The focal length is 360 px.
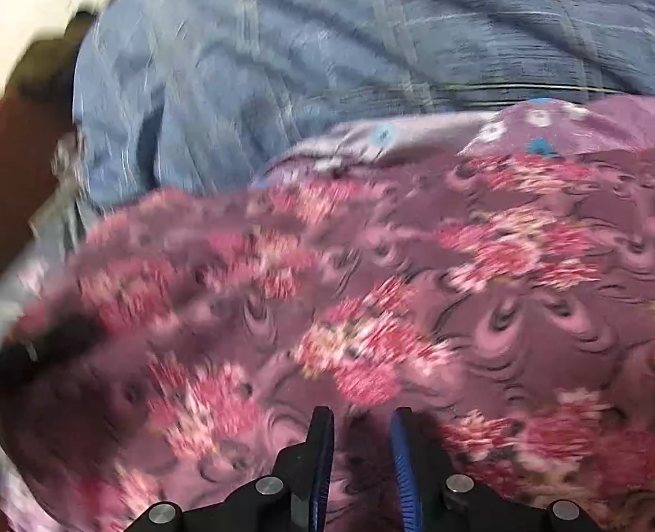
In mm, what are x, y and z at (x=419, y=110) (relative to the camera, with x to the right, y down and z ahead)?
(77, -140, 286)

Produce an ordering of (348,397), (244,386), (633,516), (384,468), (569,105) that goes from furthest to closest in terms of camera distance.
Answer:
(569,105), (244,386), (348,397), (384,468), (633,516)

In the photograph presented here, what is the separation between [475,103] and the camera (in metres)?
0.261

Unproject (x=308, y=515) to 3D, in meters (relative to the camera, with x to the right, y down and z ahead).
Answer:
(-0.005, 0.054, 0.064)

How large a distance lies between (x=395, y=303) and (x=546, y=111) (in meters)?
0.189

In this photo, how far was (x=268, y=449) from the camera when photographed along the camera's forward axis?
0.118 m

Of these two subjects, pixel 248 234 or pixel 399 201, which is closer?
pixel 399 201

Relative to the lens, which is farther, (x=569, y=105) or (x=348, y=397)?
(x=569, y=105)

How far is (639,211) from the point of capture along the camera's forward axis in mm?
117

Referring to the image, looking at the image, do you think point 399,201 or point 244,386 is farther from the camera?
point 399,201

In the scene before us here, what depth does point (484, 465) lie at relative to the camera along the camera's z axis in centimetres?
8.3

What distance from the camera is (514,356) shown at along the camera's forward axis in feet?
0.336

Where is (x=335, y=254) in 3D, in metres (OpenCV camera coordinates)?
(0.005, -0.006, 0.197)

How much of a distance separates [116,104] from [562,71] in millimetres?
589

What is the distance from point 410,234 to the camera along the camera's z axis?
0.575ft

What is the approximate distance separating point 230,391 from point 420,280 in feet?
0.320

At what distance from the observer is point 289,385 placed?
13.9 centimetres

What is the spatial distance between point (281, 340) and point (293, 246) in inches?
3.11

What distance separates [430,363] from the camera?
0.118m

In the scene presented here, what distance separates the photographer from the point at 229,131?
15.15 inches

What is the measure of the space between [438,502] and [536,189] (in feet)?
0.517

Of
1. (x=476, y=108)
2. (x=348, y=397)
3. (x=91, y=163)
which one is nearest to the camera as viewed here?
(x=348, y=397)

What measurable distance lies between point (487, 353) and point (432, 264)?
0.053 meters
